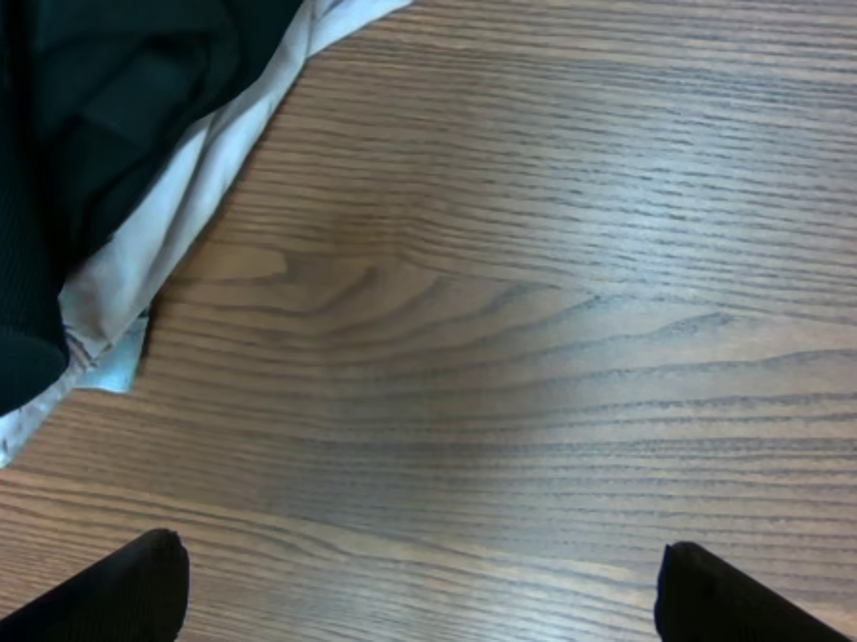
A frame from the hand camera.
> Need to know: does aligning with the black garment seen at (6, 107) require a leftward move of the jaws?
yes
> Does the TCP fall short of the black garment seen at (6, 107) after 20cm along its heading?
no
